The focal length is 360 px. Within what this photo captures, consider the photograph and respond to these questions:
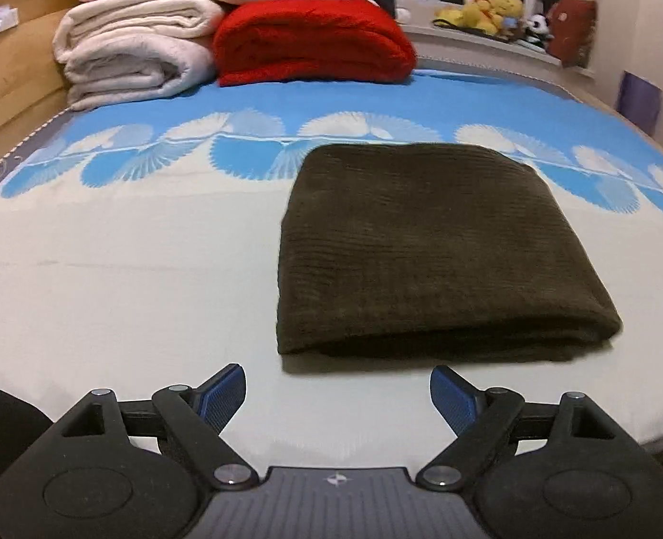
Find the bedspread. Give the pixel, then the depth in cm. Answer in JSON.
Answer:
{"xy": [125, 276], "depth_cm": 35.6}

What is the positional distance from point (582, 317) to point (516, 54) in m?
1.438

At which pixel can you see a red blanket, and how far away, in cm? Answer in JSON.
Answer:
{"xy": [311, 42], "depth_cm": 81.0}

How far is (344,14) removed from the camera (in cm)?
75.2

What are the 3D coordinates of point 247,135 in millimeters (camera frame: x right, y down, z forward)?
(-157, -252, 622)

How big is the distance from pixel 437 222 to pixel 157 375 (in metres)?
0.311

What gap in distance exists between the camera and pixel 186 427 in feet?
0.241

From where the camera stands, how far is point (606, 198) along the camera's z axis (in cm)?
51.4

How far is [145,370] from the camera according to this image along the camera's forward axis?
0.274m

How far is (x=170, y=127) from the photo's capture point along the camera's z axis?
0.681 meters

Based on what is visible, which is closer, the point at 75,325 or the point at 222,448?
the point at 222,448

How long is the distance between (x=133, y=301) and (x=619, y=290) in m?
0.583

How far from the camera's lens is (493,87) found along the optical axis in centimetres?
98.4

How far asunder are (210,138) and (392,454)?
23.98 inches

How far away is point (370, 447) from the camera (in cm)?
23.5

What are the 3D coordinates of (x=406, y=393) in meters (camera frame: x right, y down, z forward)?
(0.060, 0.099, 0.268)

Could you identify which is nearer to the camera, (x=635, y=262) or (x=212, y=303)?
(x=212, y=303)

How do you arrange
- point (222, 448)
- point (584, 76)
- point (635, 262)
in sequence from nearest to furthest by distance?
point (222, 448)
point (635, 262)
point (584, 76)

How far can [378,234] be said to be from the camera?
1.110 ft
